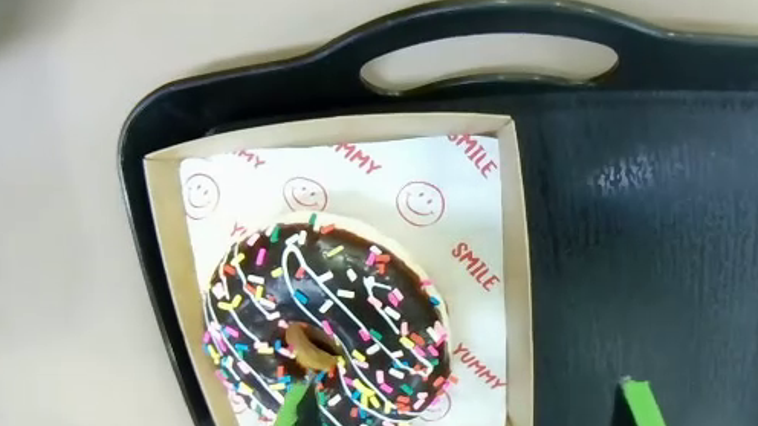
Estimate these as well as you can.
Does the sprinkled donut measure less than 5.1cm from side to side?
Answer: no
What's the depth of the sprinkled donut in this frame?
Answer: 17.6cm
